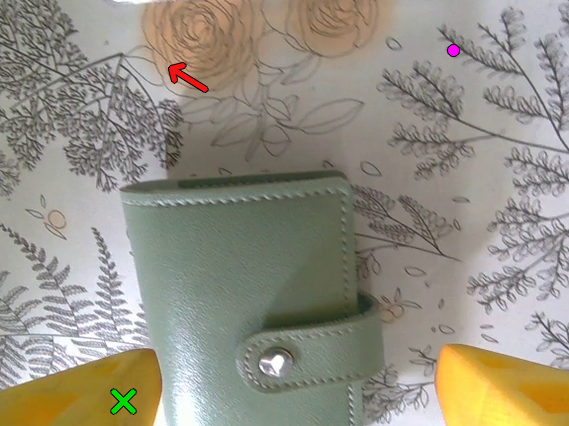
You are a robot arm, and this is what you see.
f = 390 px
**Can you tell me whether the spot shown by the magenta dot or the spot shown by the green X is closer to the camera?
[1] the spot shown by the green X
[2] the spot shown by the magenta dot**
[1]

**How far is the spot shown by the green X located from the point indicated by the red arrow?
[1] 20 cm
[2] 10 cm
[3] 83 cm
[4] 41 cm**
[2]

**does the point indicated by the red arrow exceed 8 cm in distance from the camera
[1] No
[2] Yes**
[2]

